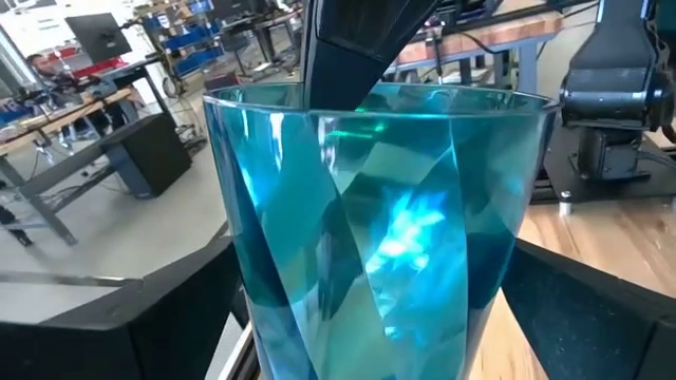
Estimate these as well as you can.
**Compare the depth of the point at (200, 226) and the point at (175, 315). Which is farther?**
point at (200, 226)

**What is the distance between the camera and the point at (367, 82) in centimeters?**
11

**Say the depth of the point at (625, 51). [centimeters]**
31

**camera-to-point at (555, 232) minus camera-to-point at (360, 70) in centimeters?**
26

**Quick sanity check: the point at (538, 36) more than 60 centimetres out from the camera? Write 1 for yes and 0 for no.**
1

